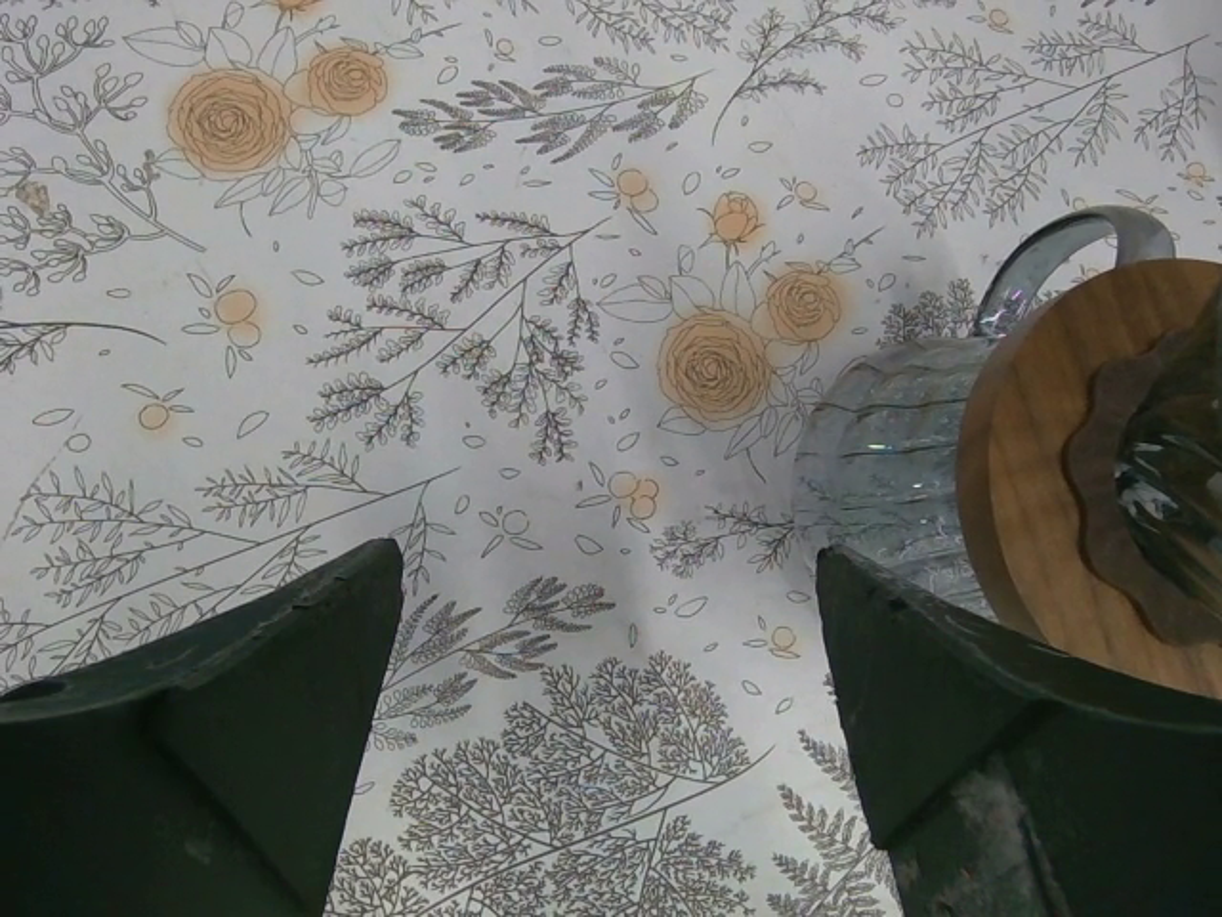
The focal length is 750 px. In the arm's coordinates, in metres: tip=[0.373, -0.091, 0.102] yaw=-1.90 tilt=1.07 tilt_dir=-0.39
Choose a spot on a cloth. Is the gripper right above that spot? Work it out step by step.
Cloth: at (503, 285)
Where the gripper would land: (571, 583)
Gap right in the picture ≈ -0.026 m
Gap up in the picture ≈ 0.098 m
Picture right, in the arm's axes = (cos(yaw), sin(yaw)) = (cos(-1.90), sin(-1.90)) = (-0.323, -0.946)
Picture up, in the arm's axes = (-sin(yaw), cos(yaw)) = (0.946, -0.323)
Move = gap right × picture right + gap up × picture up = -0.026 × (-0.323, -0.946) + 0.098 × (0.946, -0.323) = (0.101, -0.007) m
Target = tip + move = (0.373, -0.091) + (0.101, -0.007) = (0.474, -0.098) m
Distance to move = √(0.101² + (-0.007)²) = 0.101 m
Lined up (within 0.02 m)? 0.101 ≥ 0.02, so no
